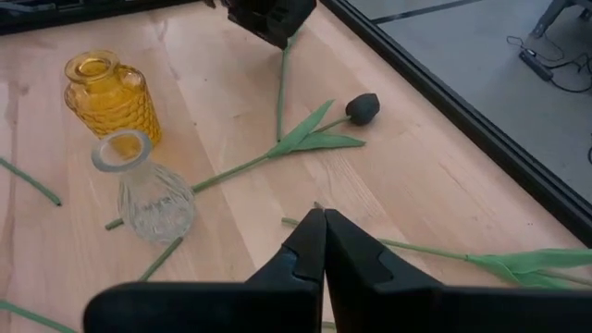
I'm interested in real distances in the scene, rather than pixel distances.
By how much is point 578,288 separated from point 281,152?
304 millimetres

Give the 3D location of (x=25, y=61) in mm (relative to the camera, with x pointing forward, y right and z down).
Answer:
(421, -387, -151)

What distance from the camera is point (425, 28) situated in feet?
7.228

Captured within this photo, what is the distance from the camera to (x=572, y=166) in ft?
4.845

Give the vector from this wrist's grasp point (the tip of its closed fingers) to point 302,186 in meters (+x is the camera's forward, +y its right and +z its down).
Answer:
(0.211, -0.006, 0.001)

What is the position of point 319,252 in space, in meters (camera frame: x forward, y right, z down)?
(0.071, 0.005, 0.020)

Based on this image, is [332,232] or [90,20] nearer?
[332,232]

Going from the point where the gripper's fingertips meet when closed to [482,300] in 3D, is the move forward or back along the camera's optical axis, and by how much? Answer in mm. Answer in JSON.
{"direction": "back", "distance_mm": 75}

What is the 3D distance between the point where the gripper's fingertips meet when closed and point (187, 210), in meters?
0.183

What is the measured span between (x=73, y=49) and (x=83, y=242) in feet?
1.084

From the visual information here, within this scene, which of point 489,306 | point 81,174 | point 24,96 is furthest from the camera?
point 24,96

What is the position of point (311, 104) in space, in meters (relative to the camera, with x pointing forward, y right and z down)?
(0.395, 0.018, -0.083)

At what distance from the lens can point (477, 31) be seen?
86.64 inches

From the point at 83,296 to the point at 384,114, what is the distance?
370 millimetres

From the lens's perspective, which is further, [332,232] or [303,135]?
[303,135]

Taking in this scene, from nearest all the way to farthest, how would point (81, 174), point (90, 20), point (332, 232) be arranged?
point (332, 232), point (81, 174), point (90, 20)

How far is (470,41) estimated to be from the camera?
2.122m

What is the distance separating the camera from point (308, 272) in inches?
2.41

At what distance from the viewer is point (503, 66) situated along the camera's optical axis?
1957 mm

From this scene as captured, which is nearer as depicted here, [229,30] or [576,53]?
[229,30]

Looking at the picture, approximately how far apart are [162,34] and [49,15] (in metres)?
0.173

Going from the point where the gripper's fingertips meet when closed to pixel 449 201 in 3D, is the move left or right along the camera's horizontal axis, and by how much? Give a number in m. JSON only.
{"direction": "right", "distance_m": 0.151}

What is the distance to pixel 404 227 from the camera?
297mm

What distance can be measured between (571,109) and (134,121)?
228.9 cm

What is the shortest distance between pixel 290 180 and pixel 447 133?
0.692ft

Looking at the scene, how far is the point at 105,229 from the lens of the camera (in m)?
0.280

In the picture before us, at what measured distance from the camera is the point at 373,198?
1.034 feet
